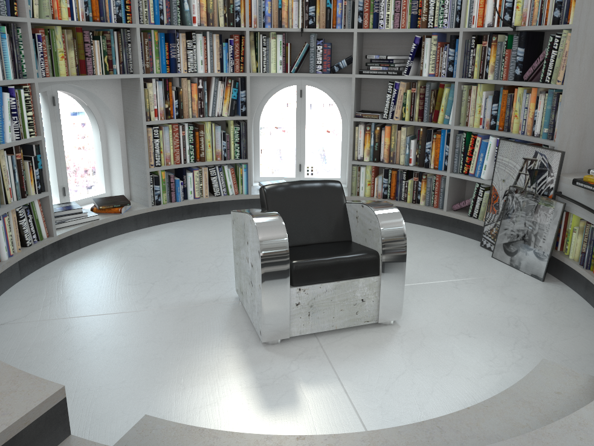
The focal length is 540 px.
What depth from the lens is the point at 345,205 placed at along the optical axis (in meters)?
3.26

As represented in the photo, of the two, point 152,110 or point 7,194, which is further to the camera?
point 152,110

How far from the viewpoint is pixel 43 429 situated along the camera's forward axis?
156cm

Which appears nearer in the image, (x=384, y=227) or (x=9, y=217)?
(x=384, y=227)

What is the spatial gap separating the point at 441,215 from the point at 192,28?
2620 millimetres

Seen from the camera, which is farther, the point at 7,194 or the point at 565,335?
the point at 7,194

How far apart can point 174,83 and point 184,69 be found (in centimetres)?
19

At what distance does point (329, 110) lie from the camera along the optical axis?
30.5 meters

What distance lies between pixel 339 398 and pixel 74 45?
3119 mm

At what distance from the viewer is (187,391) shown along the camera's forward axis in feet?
8.03

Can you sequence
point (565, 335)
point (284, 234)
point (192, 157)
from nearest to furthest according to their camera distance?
point (284, 234) < point (565, 335) < point (192, 157)

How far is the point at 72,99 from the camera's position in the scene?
896 inches

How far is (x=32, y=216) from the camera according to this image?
3689 millimetres

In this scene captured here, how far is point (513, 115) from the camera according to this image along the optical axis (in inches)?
157

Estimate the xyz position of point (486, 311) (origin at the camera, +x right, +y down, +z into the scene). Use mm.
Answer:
(1132, 527, 3206)

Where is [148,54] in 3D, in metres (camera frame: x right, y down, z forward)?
(-1.21, -1.37, 4.32)

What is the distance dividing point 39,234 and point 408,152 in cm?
300

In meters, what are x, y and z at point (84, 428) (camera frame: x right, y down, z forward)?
(-0.86, 0.83, 2.21)

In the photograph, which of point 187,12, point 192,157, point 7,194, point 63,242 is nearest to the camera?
point 7,194

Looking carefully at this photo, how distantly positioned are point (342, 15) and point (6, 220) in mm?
3070

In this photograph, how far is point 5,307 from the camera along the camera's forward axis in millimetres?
3193

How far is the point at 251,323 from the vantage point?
3.05 m

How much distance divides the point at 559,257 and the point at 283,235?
2.09 meters
